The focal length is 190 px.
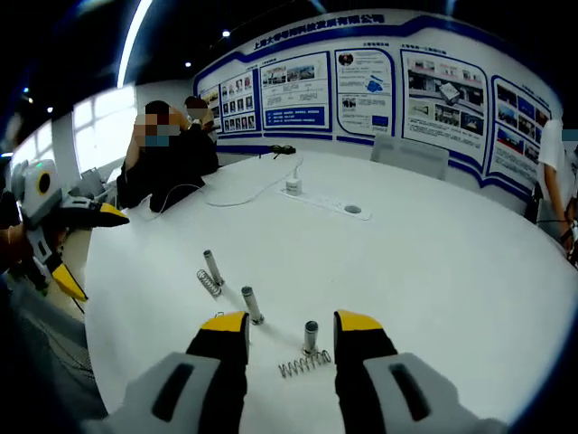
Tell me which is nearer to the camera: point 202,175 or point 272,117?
point 202,175

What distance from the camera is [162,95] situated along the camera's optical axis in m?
2.901

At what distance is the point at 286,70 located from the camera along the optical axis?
1961 mm

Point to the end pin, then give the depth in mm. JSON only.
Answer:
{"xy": [310, 336], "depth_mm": 141}

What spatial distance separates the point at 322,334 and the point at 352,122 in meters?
2.203

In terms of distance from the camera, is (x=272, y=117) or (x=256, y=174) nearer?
(x=256, y=174)

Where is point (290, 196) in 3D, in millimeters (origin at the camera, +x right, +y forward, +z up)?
(-5, 506, 72)

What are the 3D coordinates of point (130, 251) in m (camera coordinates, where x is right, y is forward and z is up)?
(-0.365, 0.310, -0.063)

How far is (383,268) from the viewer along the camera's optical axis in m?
0.265

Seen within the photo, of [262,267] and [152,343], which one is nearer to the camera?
[152,343]

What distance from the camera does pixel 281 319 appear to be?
0.205m

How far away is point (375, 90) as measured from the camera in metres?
1.502

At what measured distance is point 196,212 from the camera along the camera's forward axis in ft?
1.501

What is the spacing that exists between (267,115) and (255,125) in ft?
1.125

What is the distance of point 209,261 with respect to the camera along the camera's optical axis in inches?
8.92

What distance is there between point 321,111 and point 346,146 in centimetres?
53.6

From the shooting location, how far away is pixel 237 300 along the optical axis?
0.754 feet

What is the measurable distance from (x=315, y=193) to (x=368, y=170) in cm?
36.9
